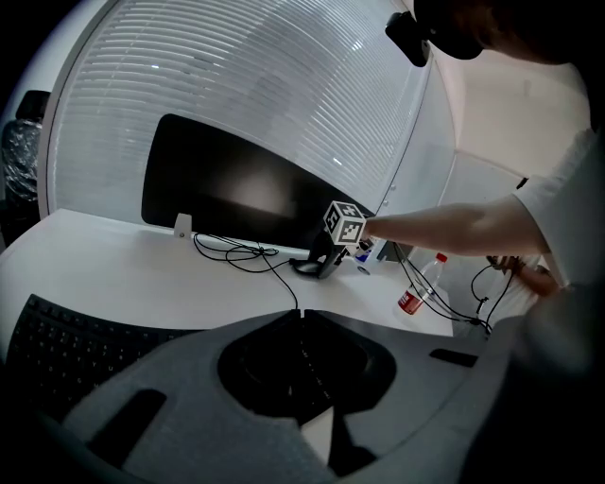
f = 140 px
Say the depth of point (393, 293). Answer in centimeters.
51.9 cm

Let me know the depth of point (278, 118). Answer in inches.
11.9 in

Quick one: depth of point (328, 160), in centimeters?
43.1 cm

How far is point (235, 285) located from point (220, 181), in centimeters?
22.7 cm

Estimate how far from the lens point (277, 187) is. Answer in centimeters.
35.2 cm

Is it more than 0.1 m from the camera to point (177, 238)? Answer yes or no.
yes

